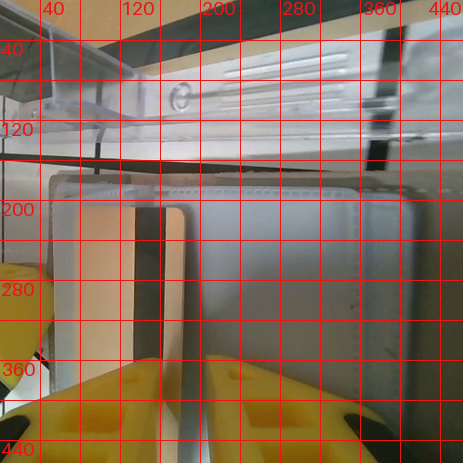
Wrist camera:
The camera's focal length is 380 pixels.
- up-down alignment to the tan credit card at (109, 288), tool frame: 0.7 cm up.
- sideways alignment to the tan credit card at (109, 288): 2.2 cm to the left.
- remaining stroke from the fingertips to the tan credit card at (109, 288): 2.7 cm.
